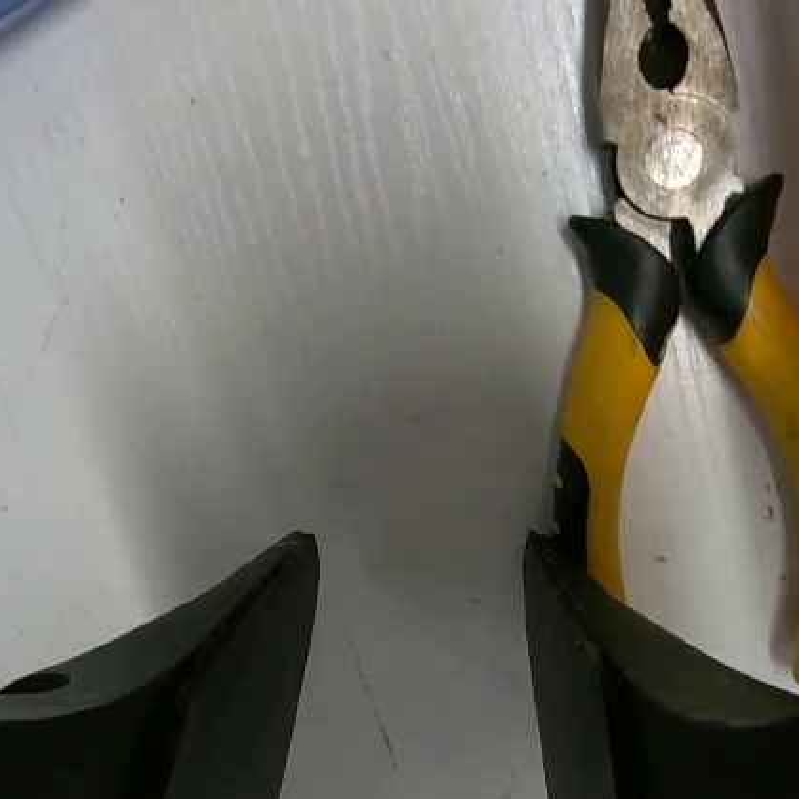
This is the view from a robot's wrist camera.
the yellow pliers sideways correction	Right: 5 cm
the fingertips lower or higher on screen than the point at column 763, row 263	Lower
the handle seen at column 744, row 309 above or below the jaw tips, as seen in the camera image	Above
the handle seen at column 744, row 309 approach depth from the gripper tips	2 cm
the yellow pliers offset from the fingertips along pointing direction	3 cm
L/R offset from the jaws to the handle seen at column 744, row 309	Right: 6 cm
